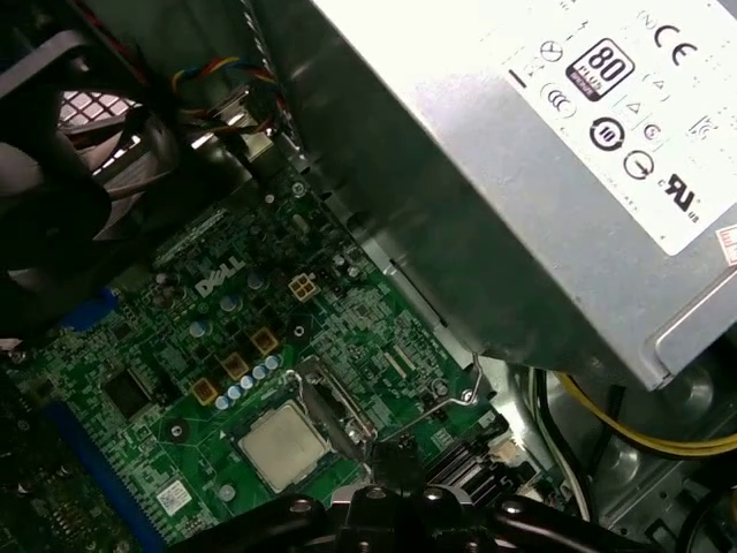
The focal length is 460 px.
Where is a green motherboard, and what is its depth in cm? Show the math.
Pixel: (255, 356)
Opposite edges: (124, 482), (375, 267)
Size in pixels = sqrt((375 - 124)**2 + (482 - 267)**2) = 330 px
Actual size ~ 15.8 cm
Depth = focal length * actual size / size in pixels = 460 * 15.8 / 330 = 22.0 cm
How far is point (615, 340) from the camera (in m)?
0.082
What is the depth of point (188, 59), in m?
0.155
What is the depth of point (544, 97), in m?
0.087
